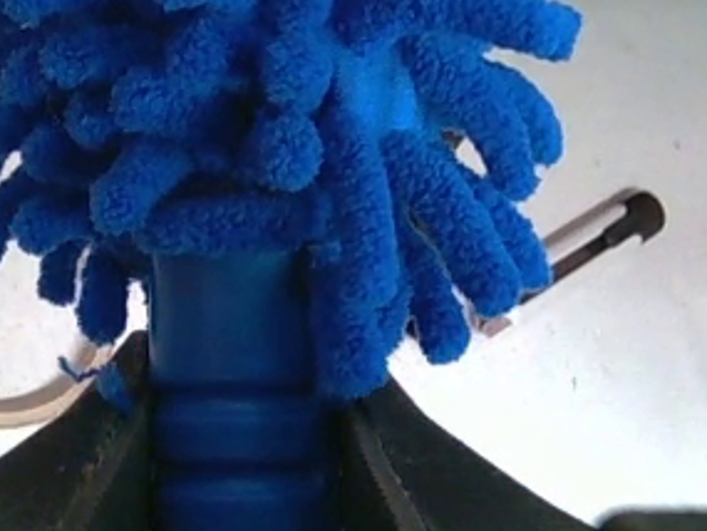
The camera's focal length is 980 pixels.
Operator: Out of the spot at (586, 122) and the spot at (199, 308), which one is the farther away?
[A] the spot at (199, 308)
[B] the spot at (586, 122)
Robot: B
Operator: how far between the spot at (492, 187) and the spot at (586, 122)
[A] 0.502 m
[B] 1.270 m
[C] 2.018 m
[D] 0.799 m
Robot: A
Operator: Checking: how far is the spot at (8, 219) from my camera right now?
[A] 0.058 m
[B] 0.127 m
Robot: B
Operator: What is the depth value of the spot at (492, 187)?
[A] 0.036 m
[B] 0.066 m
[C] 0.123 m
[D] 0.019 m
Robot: C
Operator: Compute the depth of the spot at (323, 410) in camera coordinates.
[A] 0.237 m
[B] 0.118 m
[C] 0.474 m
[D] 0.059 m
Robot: B
